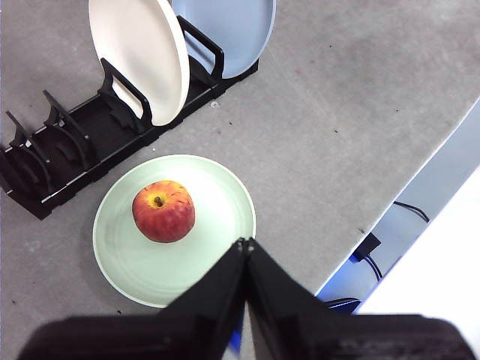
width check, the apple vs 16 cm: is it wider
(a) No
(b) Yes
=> (a)
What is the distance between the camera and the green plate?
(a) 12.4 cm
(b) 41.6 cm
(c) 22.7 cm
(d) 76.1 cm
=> (b)
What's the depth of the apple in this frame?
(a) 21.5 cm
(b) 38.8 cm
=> (b)
